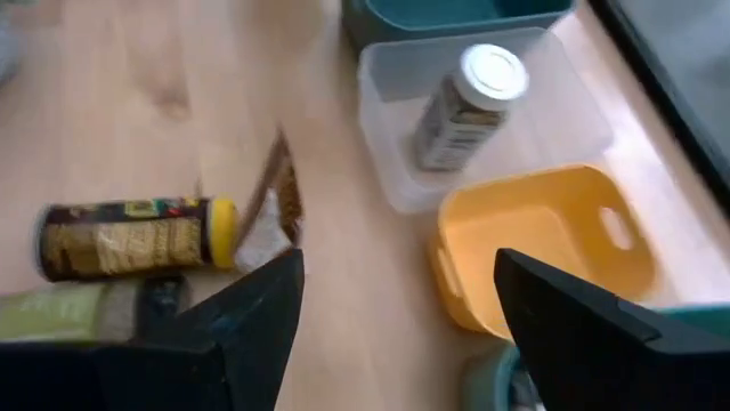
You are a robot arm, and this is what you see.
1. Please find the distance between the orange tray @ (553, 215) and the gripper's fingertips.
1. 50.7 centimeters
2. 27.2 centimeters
2
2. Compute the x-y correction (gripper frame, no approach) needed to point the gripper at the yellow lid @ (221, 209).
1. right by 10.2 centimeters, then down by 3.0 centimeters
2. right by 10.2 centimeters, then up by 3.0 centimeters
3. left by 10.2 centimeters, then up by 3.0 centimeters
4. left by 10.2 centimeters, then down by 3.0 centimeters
4
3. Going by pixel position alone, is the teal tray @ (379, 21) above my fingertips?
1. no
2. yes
2
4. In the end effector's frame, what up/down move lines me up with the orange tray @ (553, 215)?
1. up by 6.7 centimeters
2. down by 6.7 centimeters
2
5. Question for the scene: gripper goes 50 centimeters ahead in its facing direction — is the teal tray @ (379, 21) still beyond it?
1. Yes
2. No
2
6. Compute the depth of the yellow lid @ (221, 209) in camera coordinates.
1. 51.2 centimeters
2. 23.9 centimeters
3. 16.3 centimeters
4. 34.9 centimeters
2
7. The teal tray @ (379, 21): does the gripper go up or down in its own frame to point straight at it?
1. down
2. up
2
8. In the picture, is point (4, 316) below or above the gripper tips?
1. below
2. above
1
